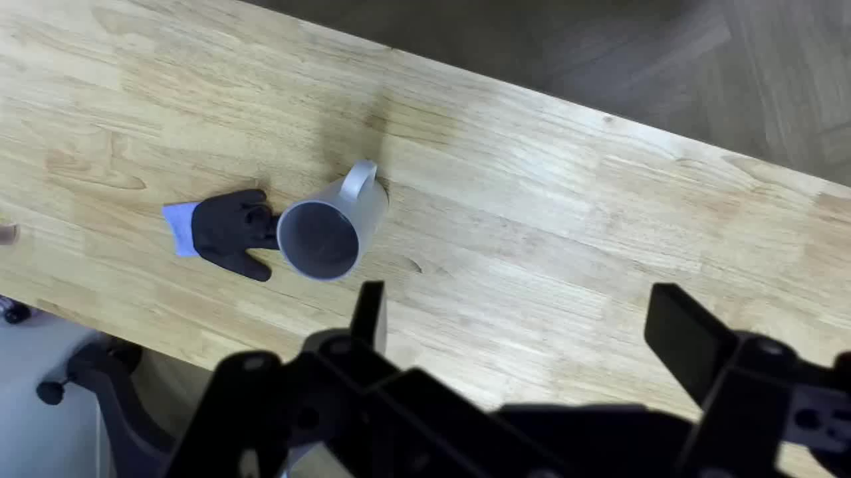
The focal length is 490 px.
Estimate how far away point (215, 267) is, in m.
0.657
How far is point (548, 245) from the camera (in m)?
0.554
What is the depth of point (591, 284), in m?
0.563
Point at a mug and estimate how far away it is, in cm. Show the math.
Location: (336, 226)
Endpoints: (287, 261), (387, 194)
Apparent size = sqrt((387 - 287)^2 + (261 - 194)^2) = 120 px
True size: about 13.4 cm
Distance = focal length * true size / apparent size = 490 * 13.4 / 120 = 54.7 cm
